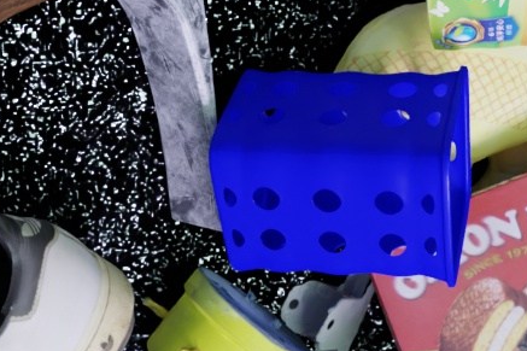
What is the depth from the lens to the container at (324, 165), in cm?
54.7
